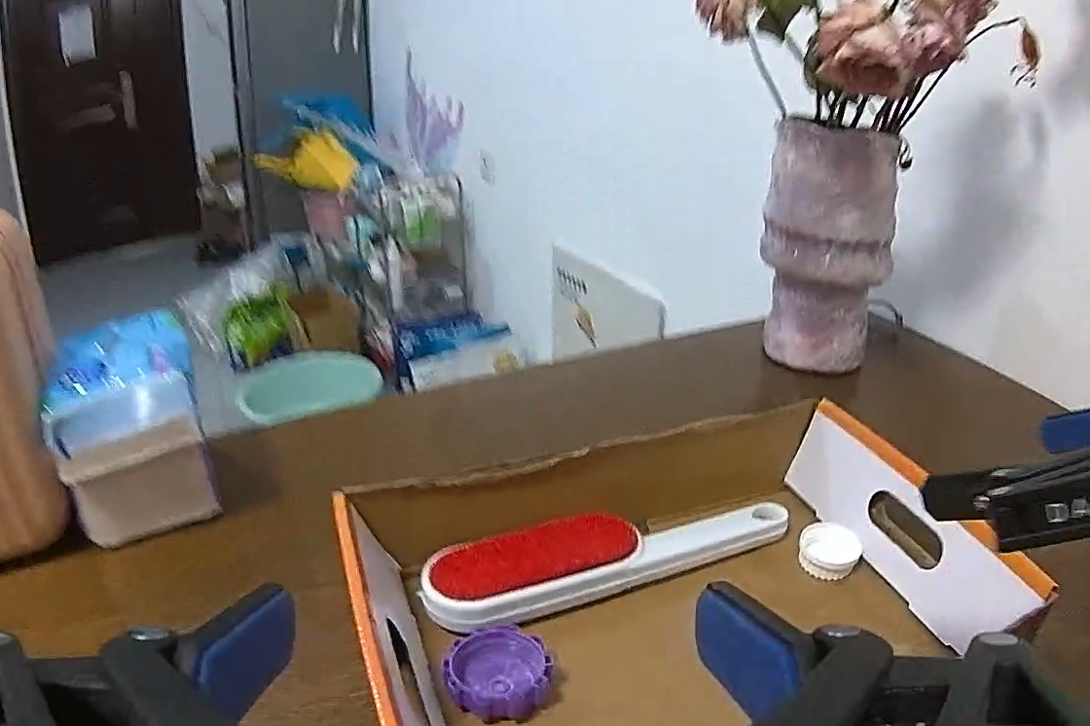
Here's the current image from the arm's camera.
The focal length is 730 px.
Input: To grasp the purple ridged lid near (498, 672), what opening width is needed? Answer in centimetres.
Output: Roughly 5.3 cm.
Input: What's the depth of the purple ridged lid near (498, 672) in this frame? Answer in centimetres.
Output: Roughly 34.2 cm.
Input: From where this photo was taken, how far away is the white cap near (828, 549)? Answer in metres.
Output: Roughly 0.416 m.
